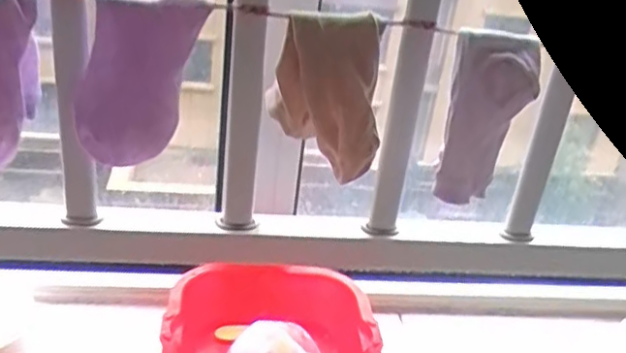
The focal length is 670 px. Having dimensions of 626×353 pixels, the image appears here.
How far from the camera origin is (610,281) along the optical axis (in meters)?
0.756

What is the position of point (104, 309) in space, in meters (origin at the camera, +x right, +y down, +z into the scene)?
(-0.206, 0.131, 0.657)

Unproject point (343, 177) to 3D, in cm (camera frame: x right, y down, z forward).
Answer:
(2.4, 0.1, 51.5)

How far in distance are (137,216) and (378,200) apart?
197mm

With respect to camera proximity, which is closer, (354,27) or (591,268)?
(354,27)

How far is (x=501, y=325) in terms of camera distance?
0.735m

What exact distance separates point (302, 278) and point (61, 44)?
314 millimetres

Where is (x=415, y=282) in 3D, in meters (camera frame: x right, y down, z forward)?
(0.110, 0.114, 0.719)

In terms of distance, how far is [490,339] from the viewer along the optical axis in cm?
73.5

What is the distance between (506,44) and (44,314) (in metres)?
0.492

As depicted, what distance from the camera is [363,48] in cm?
47.6

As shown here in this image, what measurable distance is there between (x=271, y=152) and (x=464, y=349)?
0.340 m

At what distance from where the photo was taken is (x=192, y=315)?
616mm

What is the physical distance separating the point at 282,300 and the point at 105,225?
0.198 m

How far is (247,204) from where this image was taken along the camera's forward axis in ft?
1.788

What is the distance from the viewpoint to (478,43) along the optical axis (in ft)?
1.606

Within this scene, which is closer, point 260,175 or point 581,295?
point 260,175

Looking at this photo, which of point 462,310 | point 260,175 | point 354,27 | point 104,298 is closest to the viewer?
point 354,27

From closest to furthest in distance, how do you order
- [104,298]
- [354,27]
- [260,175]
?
[354,27]
[260,175]
[104,298]

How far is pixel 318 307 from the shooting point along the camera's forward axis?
2.132 ft

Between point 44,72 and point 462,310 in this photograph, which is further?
point 462,310

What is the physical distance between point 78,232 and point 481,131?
1.074ft

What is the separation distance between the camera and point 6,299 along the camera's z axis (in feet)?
2.140
